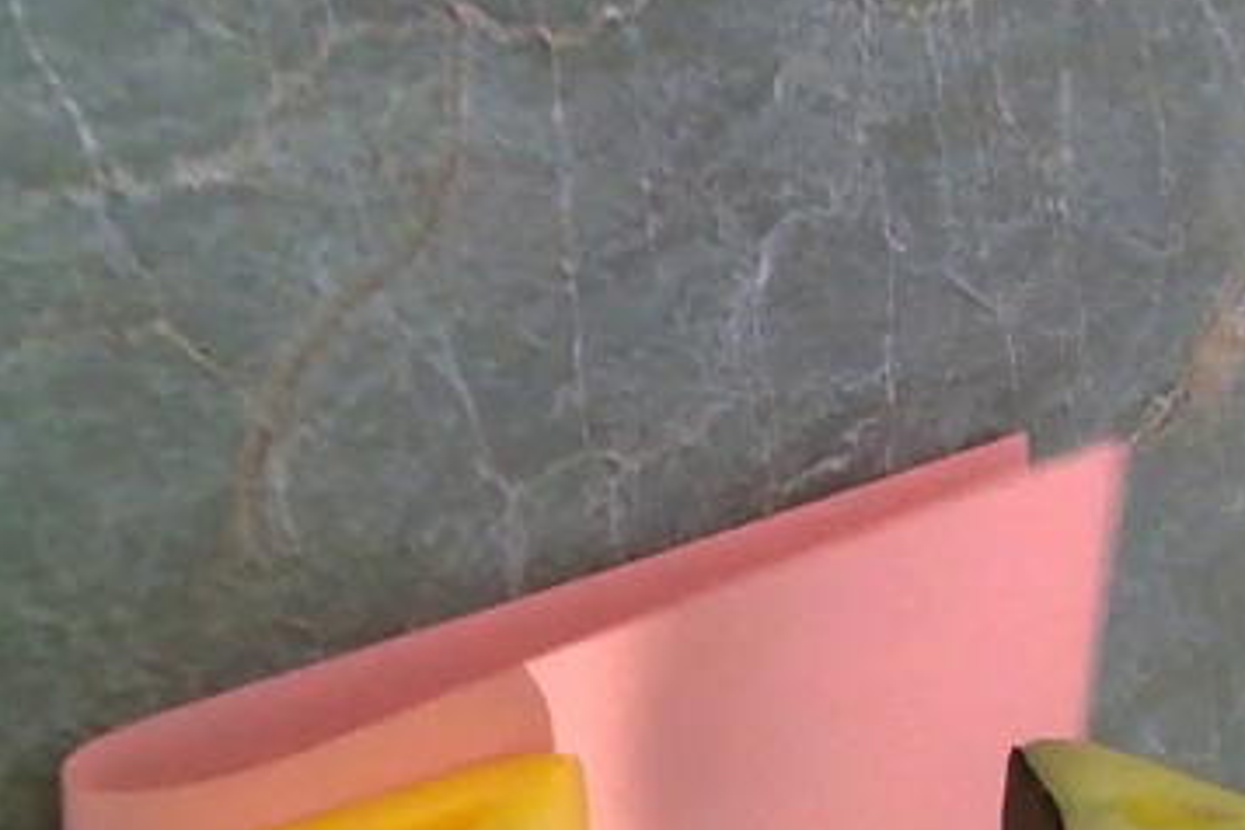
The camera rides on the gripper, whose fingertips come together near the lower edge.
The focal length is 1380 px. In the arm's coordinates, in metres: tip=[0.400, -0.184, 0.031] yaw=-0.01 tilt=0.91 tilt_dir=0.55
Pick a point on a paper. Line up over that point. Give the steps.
Paper: at (793, 699)
Spot straight below the gripper: (613, 760)
Offset right in the picture ≈ 0.020 m
Offset up in the picture ≈ 0.000 m
Picture right, in the arm's axes = (cos(yaw), sin(yaw)) = (cos(-0.01), sin(-0.01)) = (1.000, -0.010)
Picture up, in the arm's axes = (-sin(yaw), cos(yaw)) = (0.010, 1.000)
Move = offset right × picture right + offset up × picture up = 0.020 × (1.000, -0.010) + 0.000 × (0.010, 1.000) = (0.020, 0.000) m
New position = tip + move = (0.400, -0.184) + (0.020, 0.000) = (0.420, -0.184) m
Distance to move = √(0.020² + 0.000²) = 0.02000 m
Already lined up (within 0.02 m)? 0.02000 ≥ 0.02, so no
